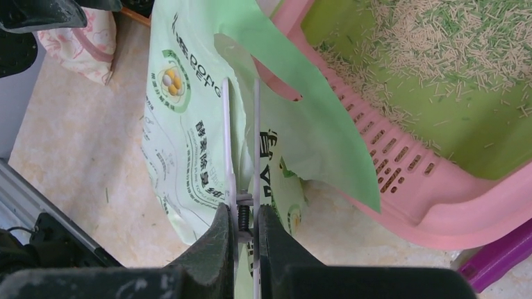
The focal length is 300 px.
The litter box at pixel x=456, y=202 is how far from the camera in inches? 8.8 inches.
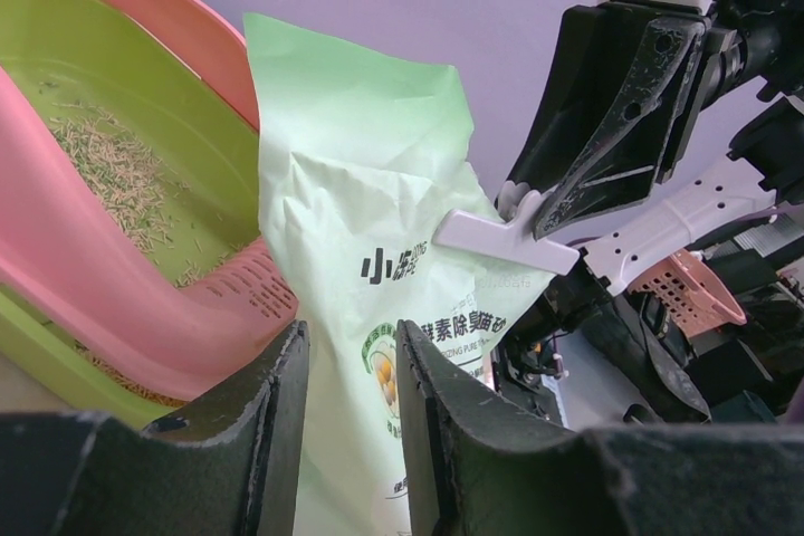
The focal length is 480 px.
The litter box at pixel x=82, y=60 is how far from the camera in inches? 17.2 inches.
